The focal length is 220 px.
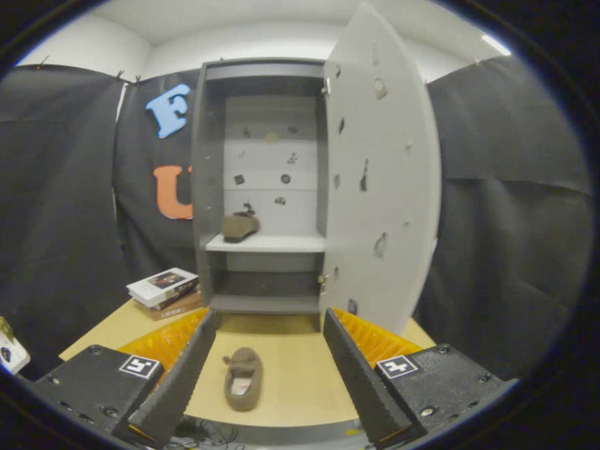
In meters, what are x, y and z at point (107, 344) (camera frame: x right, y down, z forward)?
(-0.570, 0.423, 0.383)

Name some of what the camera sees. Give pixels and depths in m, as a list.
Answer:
- shoe cabinet [261,183]: 0.795 m
- counter [295,380]: 0.407 m
- brown shoe [242,379]: 0.385 m

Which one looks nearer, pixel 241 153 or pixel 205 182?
pixel 205 182

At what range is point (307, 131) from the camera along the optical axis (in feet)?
2.566

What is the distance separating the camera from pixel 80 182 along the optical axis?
2.177 ft

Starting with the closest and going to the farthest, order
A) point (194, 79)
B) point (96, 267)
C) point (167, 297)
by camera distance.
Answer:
point (167, 297) → point (96, 267) → point (194, 79)

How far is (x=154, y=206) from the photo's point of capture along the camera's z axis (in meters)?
0.944

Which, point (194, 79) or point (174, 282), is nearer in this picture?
point (174, 282)

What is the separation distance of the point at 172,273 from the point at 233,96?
859 millimetres

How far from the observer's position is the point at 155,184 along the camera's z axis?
0.940 meters

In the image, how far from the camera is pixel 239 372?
1.328 ft

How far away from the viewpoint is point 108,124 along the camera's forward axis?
2.442ft

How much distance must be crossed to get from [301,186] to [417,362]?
77.7 cm

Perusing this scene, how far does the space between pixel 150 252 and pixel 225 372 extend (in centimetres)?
86.8

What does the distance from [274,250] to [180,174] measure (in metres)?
0.726

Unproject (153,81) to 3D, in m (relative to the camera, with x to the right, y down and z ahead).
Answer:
(-0.827, -1.027, 0.834)

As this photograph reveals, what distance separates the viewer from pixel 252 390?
1.134 feet

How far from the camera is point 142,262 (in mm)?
957
